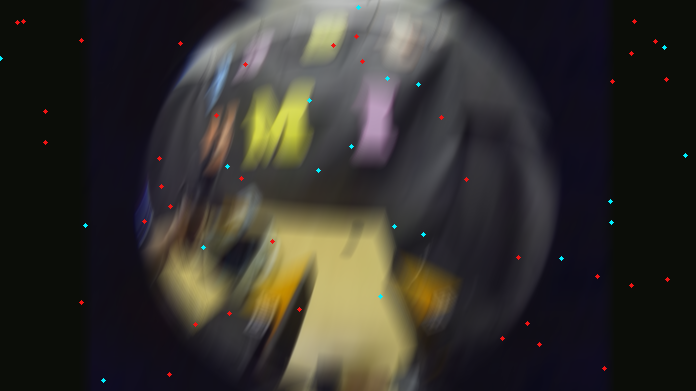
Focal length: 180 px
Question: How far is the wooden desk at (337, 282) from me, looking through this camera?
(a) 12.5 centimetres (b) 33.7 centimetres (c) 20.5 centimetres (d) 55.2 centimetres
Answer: (d)

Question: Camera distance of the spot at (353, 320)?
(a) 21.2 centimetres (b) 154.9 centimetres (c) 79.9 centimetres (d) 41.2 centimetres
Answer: (d)

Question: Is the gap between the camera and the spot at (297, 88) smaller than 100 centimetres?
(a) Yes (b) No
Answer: (a)

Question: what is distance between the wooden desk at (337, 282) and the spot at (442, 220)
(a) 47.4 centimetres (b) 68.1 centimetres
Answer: (b)

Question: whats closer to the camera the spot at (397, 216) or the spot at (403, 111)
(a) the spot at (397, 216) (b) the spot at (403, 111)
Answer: (b)

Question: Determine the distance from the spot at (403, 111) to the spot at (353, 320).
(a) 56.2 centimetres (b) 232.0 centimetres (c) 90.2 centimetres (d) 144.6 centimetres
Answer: (c)

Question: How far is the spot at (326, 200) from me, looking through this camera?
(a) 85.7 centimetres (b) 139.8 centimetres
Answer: (a)

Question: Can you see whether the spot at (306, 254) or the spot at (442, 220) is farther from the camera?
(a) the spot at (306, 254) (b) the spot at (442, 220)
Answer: (b)

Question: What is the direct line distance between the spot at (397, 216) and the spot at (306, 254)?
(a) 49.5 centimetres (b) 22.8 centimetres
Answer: (a)

